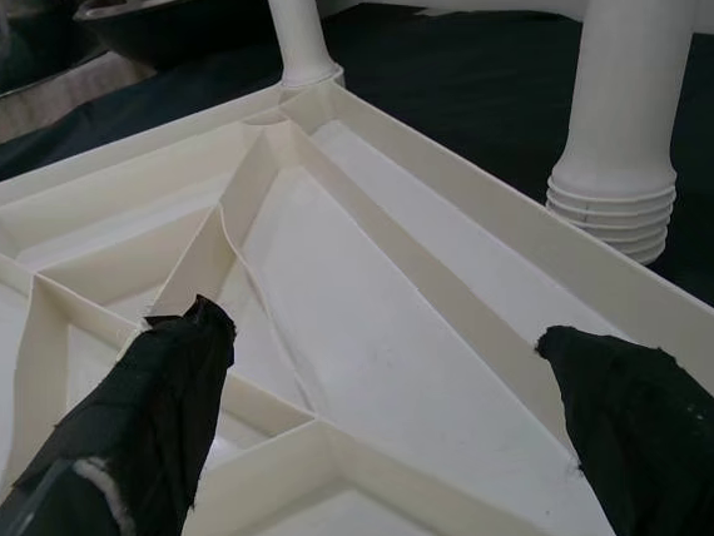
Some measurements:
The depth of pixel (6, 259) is 11 inches.
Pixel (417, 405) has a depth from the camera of 7 inches.
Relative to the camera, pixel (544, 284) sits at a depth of 8 inches.
